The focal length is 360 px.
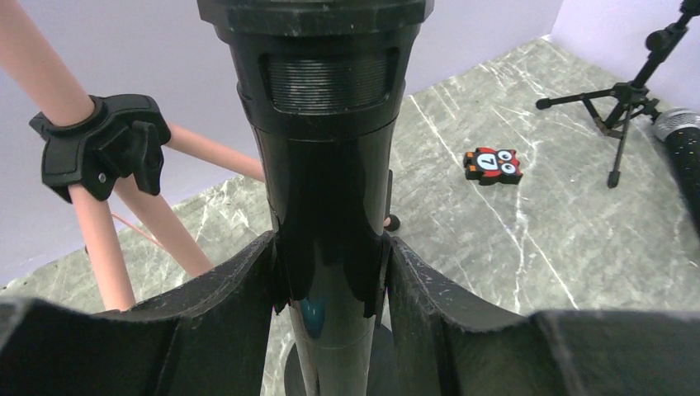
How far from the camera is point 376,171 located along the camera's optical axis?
0.320 ft

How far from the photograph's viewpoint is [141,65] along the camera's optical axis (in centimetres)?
35.9

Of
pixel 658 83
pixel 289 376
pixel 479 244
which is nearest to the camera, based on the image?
pixel 289 376

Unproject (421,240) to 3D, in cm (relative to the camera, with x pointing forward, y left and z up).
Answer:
(42.9, -8.7, -4.8)

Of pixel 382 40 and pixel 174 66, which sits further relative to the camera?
pixel 174 66

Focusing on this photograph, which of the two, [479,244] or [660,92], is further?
[660,92]

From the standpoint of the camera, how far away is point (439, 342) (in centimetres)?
6.1

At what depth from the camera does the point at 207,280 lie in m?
0.09

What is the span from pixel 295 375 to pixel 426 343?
296 millimetres

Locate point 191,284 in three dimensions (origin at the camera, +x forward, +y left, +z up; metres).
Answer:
(0.093, 0.041, -0.022)

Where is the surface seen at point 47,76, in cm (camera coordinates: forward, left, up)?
(14.4, 12.3, 5.1)

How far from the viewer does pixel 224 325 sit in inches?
3.13

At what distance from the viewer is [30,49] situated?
13.7 cm

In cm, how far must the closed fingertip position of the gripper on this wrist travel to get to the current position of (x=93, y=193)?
11.2

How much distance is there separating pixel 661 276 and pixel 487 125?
286 mm

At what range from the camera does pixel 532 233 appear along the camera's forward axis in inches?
16.89

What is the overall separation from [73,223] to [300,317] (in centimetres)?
42.3

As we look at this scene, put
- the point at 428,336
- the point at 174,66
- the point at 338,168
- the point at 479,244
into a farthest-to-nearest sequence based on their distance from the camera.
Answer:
the point at 479,244, the point at 174,66, the point at 338,168, the point at 428,336

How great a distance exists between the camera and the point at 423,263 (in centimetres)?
10.8

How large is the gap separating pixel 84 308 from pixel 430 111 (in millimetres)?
530

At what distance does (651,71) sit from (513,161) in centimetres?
19.0

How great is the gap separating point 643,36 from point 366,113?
0.75 m

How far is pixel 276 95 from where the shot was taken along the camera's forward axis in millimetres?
79

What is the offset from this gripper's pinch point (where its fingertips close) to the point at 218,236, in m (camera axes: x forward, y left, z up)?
(0.293, 0.157, -0.028)

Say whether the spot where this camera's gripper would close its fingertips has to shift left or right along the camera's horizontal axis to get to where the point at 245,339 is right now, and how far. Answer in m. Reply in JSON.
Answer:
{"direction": "left", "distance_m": 0.021}

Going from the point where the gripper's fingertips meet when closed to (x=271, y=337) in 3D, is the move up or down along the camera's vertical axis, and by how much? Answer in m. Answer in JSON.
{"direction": "down", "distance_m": 0.124}

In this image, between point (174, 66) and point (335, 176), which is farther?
point (174, 66)
